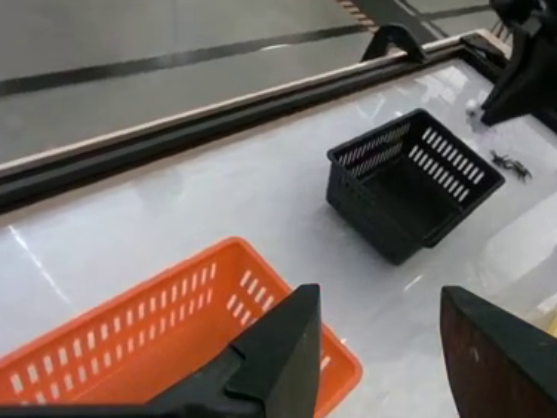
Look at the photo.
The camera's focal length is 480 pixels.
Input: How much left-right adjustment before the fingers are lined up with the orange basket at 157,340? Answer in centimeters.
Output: Just about 11.8 centimeters to the left.
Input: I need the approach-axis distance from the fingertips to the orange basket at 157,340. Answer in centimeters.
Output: 14.6 centimeters.
